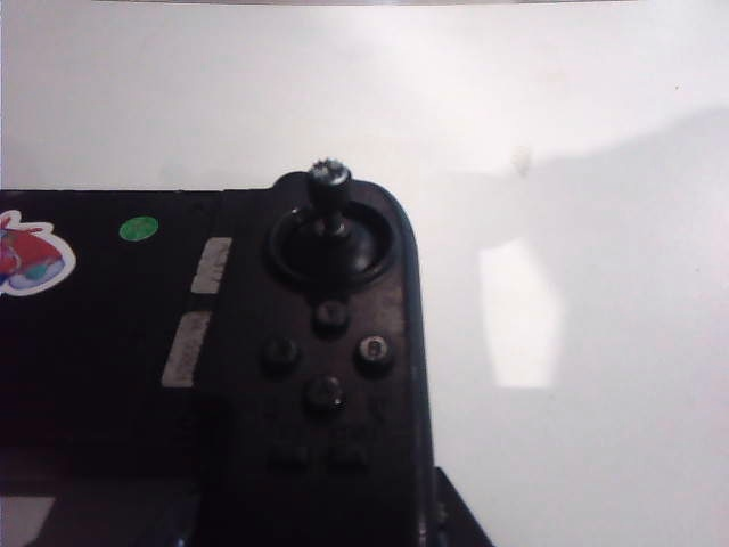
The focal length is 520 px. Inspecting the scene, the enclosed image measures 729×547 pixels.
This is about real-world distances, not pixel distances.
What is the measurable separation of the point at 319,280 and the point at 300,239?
0.01 meters

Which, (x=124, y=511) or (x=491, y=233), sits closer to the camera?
(x=124, y=511)

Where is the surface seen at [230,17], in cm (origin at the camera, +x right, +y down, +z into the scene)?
(-6.6, -11.9, 24.4)

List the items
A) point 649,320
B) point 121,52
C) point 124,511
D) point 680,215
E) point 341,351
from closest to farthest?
point 341,351
point 124,511
point 649,320
point 680,215
point 121,52

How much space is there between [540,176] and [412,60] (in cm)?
8.2

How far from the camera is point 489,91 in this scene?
0.21 m

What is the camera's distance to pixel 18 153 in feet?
0.62

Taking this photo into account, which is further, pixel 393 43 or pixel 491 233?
pixel 393 43

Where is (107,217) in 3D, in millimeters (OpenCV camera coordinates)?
(-69, -14, 136)

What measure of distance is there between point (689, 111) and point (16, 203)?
23.4 cm

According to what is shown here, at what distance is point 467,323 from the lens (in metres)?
0.15

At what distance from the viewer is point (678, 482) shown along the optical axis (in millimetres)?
124

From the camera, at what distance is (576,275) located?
159 mm

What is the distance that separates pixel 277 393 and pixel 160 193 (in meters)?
0.08

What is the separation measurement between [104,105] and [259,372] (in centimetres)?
16.6

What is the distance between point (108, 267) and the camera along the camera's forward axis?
125 mm

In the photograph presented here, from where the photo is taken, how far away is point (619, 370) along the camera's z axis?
0.14 metres

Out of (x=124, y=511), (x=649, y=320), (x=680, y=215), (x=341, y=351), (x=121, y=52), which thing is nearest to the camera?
(x=341, y=351)

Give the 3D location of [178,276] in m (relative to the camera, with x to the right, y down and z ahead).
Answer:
(-0.045, 0.001, 0.122)

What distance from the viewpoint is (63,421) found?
0.333 feet

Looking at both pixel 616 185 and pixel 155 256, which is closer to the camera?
pixel 155 256

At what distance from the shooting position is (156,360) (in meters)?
0.11

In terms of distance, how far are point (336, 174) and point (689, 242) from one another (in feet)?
0.42
